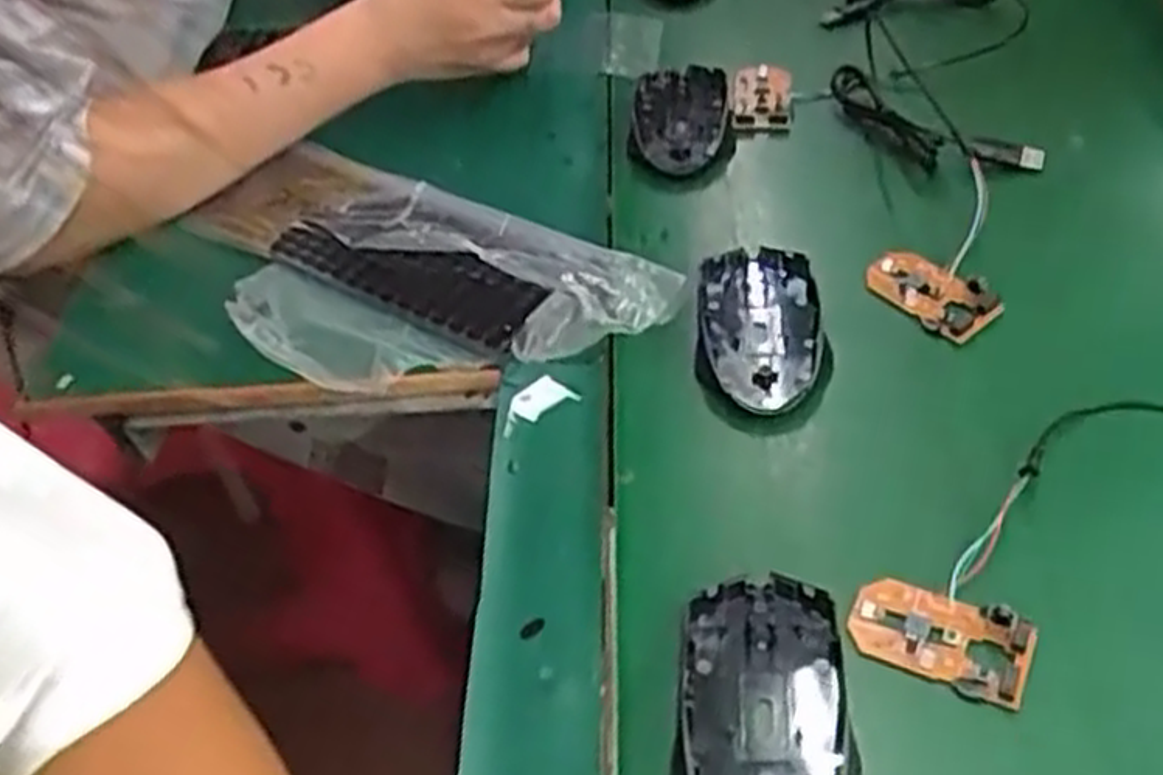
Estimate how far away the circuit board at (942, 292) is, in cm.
57.5
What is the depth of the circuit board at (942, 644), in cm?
43.2
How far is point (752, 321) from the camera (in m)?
0.559
